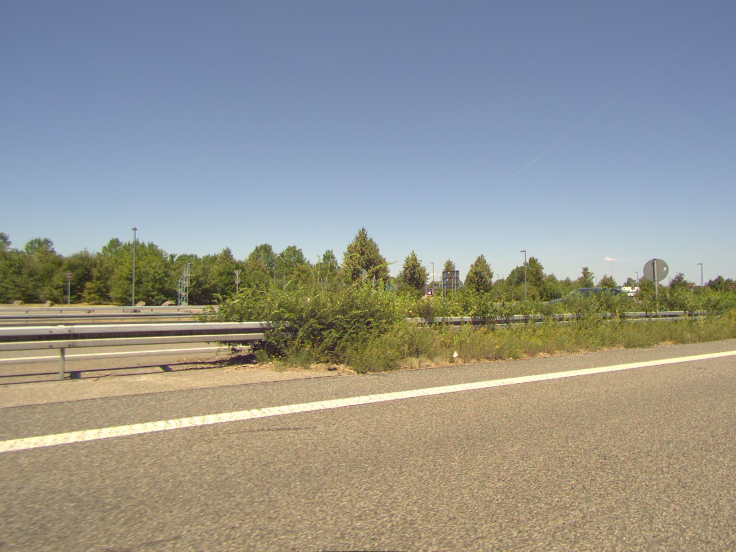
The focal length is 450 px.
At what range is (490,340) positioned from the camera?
29.8 ft

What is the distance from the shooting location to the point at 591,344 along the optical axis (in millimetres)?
10769

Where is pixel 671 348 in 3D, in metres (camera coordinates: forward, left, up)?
(10.61, -7.07, -1.62)

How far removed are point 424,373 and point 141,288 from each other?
3967cm

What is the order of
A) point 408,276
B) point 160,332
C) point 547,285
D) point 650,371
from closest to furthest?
1. point 160,332
2. point 650,371
3. point 408,276
4. point 547,285

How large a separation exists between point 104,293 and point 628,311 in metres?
43.7

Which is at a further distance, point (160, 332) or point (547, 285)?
point (547, 285)

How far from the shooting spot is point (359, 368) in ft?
24.1

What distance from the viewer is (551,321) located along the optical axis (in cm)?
1172

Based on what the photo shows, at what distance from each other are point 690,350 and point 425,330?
20.9 feet

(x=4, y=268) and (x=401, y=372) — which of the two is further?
(x=4, y=268)

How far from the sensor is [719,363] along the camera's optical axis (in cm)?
866

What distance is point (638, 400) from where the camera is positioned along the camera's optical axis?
5.84 metres

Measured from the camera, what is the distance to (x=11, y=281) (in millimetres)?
40856

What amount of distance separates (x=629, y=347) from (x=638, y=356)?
1335 mm

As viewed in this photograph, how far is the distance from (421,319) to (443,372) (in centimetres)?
215

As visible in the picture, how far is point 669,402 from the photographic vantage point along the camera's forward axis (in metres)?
5.72

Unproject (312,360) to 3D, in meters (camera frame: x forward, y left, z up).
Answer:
(7.69, 0.95, -1.39)

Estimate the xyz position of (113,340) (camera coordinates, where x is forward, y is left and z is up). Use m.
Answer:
(6.77, 3.82, -0.93)

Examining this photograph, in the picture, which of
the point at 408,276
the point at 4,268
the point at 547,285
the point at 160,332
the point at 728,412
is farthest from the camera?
the point at 547,285

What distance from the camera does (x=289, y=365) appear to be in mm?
7539

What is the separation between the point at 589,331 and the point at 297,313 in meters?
7.47

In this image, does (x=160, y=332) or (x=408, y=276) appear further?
(x=408, y=276)
